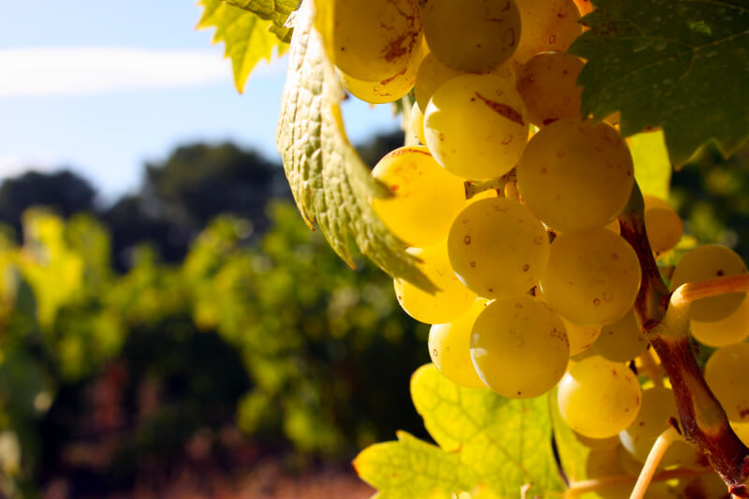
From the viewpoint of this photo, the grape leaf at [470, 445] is 186 mm away.
